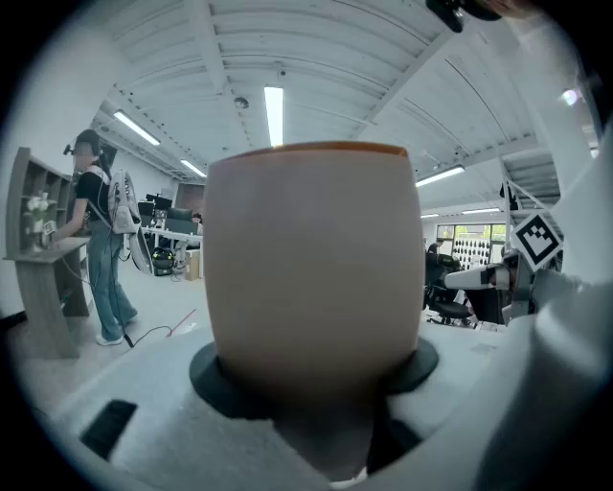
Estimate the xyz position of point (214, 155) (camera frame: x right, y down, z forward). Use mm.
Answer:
(-2603, -2423, 3191)

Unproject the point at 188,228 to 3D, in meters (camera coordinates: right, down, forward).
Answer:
(-2.189, -0.277, 2.173)

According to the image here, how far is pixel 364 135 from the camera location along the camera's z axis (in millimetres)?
2012

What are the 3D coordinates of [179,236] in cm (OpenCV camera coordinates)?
(-231.5, -13.6, 208.3)

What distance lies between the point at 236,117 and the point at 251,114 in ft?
0.852

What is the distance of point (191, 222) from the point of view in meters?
2.177

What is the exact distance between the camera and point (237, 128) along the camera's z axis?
2000mm

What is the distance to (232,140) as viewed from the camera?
2.553m

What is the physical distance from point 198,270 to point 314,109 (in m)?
3.269

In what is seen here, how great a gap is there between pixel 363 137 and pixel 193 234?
3.468 m

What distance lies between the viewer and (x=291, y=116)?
1.845 meters

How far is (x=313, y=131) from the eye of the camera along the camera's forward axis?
2186 millimetres

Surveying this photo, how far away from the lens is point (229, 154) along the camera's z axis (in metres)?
3.182

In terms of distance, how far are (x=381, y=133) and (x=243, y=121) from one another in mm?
2364

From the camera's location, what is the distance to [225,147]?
2.805 metres

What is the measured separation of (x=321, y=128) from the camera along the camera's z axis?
6.741 ft

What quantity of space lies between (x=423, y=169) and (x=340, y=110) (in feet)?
7.521

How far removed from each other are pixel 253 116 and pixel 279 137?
0.683m
